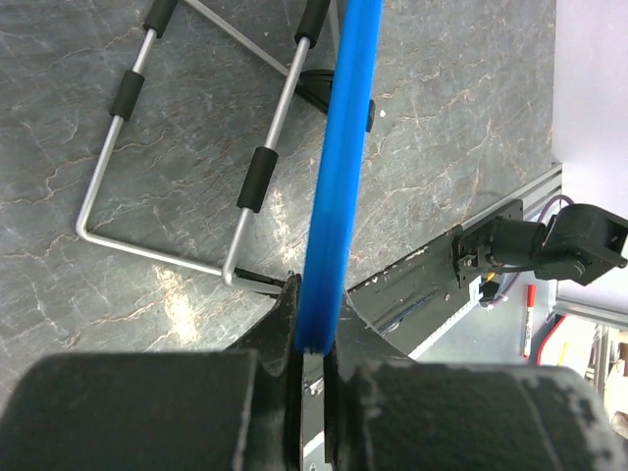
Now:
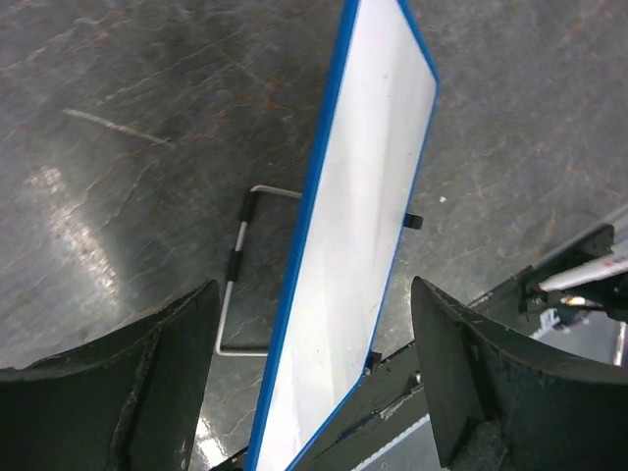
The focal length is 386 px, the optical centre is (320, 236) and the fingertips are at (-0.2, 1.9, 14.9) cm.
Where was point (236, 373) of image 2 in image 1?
[103, 291]
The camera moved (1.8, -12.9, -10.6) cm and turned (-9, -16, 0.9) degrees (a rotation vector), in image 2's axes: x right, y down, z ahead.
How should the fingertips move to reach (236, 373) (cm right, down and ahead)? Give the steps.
In image 1: (103, 291)
Lens distortion: small
Corrected for the turn = (103, 291) rotated by (9, 16, -0.9) degrees = (230, 229)
Disparity in y = 229 − 373 = -144 px
Pixels from centre = 229 − 236 = -7 px
Depth = (focal length × move down − pixels from centre × move ahead) / disparity = (386 × (-12.9) − (-7) × (-10.6)) / (-144) = (-4979.4 − 74.2) / (-144) = -5053.6 / (-144) = 35.1 cm
Right of the camera = (x − centre x) × depth / focal length = (236 − 320) × 35.1 / 386 = -7.6 cm
Down from the camera = (y − centre y) × depth / focal length = (373 − 236) × 35.1 / 386 = 12.5 cm
Offset = (right, down, depth) − fingertips = (-7.6, 12.5, 35.1) − (-0.2, 1.9, 14.9) = (-7.4, 10.6, 20.2) cm
If I closed now, would that point be between the fingertips? no
